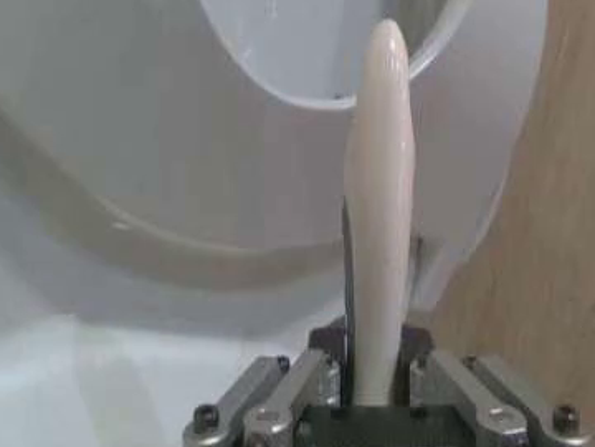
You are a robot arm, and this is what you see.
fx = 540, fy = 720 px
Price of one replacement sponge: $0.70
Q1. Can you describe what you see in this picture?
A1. A gripper with grey and black parts is at the bottom with a long, smooth, cream-coloured object, in front of curved white surfaces and a light brown wood-look surface.

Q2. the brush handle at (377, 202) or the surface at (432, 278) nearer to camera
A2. The brush handle at (377, 202)

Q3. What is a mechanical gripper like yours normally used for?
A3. Grasping and holding objects

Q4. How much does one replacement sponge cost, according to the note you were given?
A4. $0.70

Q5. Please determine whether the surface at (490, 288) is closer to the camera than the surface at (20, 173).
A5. No

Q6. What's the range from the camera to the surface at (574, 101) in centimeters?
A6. 62.2 cm

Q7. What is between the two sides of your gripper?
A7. A long, smooth, cream-coloured, handle-like object is between them.

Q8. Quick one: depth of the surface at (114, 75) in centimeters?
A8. 21.9 cm

